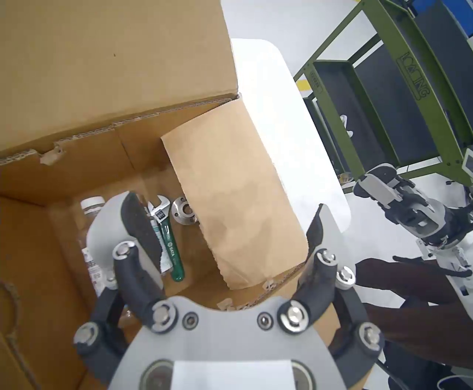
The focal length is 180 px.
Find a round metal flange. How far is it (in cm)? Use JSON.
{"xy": [183, 210], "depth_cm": 33.5}
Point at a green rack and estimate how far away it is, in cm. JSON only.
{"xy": [402, 110], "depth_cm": 94.3}
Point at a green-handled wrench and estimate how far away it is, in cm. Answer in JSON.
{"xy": [168, 240], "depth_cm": 31.0}
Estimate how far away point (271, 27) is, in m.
1.45
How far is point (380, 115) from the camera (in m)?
1.05
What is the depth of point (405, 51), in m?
0.50
